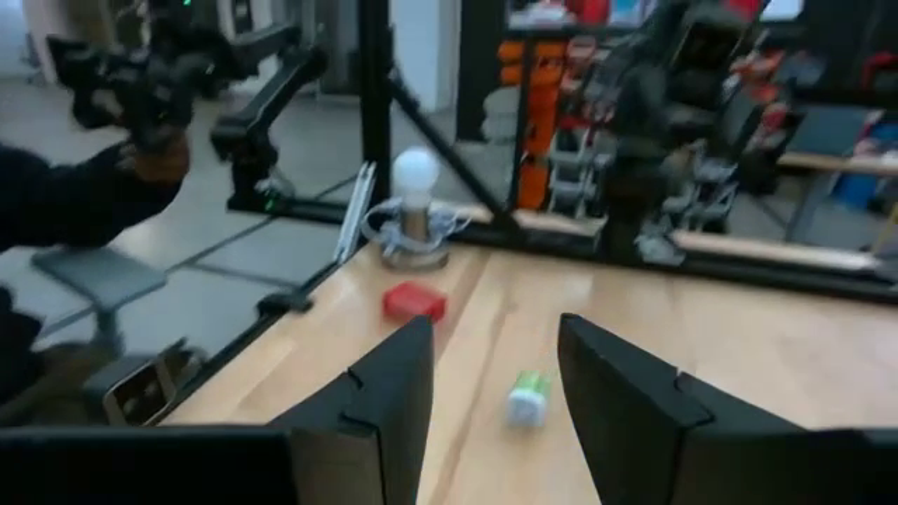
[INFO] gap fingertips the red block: 0.375 metres.
